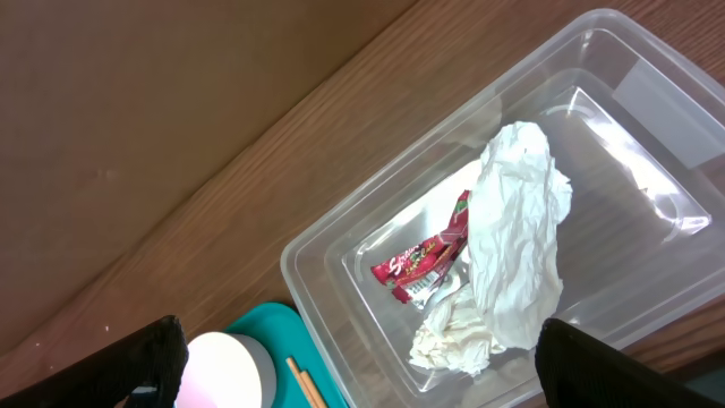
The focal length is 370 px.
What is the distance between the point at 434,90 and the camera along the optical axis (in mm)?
398

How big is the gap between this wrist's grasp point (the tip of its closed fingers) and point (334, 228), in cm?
23.4

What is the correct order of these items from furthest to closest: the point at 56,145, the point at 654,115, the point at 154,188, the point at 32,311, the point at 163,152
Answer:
the point at 32,311 > the point at 154,188 > the point at 163,152 > the point at 56,145 > the point at 654,115

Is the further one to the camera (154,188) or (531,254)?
(154,188)

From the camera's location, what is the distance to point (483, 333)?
31.5 centimetres

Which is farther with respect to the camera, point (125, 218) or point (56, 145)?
point (125, 218)

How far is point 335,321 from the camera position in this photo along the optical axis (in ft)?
1.124

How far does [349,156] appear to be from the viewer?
16.75 inches

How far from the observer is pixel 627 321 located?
0.298 meters

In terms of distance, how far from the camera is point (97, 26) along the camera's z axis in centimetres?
26.9

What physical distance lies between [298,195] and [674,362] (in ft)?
1.261

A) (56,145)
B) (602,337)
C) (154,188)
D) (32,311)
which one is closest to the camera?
(602,337)

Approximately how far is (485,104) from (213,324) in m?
0.408

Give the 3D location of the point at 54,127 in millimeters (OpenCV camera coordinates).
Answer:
(-266, -65, 317)

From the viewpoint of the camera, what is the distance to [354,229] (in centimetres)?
38.2

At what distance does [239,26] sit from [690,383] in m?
0.472

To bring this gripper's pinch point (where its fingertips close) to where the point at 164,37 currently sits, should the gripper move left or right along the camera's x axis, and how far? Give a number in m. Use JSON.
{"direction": "left", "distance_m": 0.162}

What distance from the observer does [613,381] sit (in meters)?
0.067

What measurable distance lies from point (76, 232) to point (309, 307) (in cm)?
34.2

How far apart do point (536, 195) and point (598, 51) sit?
4.78 inches

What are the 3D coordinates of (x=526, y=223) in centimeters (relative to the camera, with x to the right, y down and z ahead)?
(13.1, 1.7, 28.8)

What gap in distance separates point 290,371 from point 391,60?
371 millimetres

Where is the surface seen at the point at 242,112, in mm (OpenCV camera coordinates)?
(-135, -104, 425)

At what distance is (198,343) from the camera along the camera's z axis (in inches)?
15.51

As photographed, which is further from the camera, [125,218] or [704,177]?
[125,218]

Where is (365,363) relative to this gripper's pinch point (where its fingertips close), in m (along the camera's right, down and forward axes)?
(0.006, 0.123, 0.264)

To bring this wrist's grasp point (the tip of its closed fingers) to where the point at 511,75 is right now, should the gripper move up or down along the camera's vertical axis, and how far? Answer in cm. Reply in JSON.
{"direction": "up", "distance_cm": 12.8}
